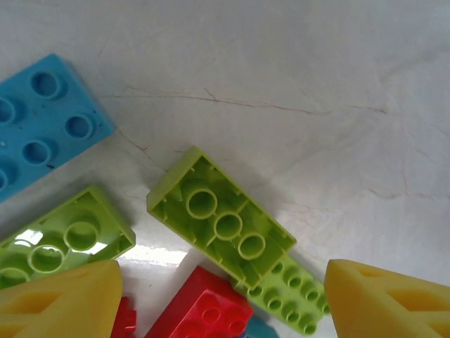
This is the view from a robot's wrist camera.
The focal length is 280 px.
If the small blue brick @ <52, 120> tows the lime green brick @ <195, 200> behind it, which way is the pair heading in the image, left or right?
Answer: Left
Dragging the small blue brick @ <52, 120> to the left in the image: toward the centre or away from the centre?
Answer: Away from the centre
